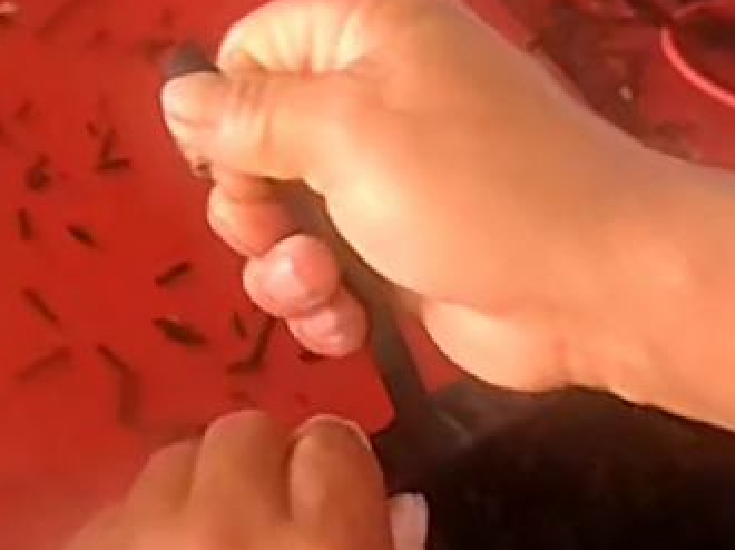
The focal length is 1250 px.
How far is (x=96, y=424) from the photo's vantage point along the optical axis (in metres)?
1.02

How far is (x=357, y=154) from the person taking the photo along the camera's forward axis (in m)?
0.23

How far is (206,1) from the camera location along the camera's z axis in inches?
54.81

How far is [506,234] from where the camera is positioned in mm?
222

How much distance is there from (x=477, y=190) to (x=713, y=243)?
4.0 centimetres

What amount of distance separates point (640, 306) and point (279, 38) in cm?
9.6

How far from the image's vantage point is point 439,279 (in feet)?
0.76

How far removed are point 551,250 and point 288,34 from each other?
0.08m

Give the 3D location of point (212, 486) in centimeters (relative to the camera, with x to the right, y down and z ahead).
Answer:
(-3.1, 4.2, 24.8)

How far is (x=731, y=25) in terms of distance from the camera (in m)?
1.31

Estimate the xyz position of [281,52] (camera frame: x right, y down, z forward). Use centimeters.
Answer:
(-1.8, -4.7, 26.4)

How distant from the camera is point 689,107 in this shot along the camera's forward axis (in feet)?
4.19

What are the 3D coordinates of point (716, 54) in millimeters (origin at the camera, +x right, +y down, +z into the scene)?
(349, -223, 1294)

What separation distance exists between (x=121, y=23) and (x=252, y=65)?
3.792 ft

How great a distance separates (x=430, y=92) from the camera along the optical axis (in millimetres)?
231

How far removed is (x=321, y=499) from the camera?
246 millimetres

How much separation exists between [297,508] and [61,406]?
82.1cm
